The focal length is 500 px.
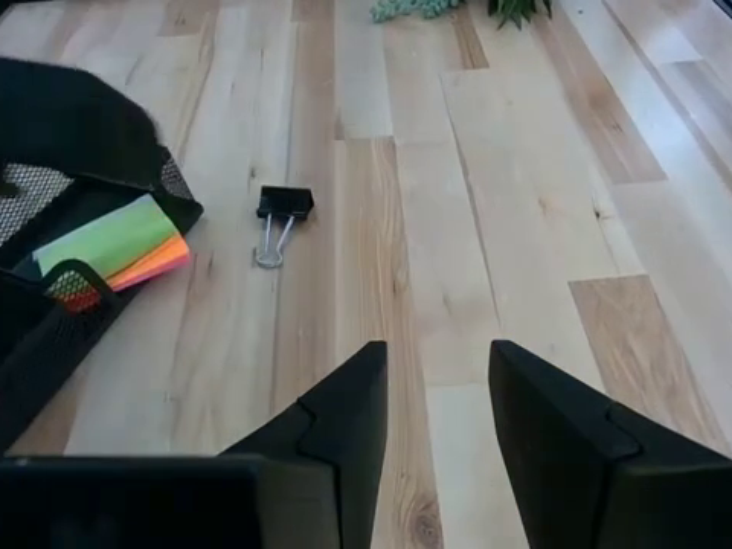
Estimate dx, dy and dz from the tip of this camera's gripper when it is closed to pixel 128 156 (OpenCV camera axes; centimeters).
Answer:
(-8.9, -5.6, 4.6)

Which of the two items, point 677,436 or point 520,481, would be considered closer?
point 677,436

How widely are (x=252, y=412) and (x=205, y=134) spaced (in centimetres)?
23.7

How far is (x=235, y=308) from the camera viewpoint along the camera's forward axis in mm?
286

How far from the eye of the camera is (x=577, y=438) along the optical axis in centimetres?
6.4

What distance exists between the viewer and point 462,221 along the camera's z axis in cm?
31.0

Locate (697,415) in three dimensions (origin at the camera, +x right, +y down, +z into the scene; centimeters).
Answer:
(15.6, 6.7, 22.1)

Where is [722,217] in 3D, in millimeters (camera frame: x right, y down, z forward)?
(221, -36, 292)

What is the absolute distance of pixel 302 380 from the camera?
0.255 meters

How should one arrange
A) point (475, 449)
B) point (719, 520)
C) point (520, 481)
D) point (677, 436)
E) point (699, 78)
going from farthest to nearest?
point (699, 78)
point (475, 449)
point (520, 481)
point (677, 436)
point (719, 520)

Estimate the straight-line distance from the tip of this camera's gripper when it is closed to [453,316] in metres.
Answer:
0.163

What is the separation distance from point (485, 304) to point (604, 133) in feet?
0.586

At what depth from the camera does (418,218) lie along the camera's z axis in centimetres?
31.6

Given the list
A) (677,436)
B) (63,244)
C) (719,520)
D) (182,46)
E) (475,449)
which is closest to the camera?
(719,520)

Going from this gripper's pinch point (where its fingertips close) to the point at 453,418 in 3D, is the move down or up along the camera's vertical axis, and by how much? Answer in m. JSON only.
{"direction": "down", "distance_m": 0.049}

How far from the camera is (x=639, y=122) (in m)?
0.354

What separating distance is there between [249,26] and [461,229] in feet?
1.102

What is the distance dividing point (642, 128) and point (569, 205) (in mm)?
102

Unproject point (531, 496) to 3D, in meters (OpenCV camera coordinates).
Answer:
(0.028, 0.037, 0.081)

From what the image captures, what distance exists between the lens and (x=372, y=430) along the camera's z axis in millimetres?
80

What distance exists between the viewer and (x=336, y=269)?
297 millimetres

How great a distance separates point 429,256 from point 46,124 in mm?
205

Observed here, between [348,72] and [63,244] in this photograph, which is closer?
[63,244]

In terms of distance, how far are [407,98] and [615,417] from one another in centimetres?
36.8

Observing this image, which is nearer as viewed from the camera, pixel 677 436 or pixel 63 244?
pixel 677 436

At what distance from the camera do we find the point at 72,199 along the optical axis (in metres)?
0.347

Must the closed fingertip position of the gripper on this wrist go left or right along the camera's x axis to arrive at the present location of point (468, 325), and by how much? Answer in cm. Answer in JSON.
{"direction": "right", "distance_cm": 3.9}
